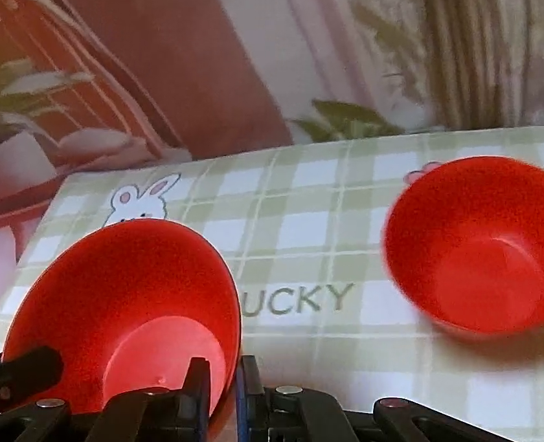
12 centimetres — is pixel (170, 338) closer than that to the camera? no
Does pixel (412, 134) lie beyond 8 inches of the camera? yes
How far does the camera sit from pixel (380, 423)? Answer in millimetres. about 84 millimetres
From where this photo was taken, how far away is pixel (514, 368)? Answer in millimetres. about 238 millimetres
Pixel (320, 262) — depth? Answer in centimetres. about 33.3 centimetres
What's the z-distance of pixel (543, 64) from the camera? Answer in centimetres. about 34.8 centimetres
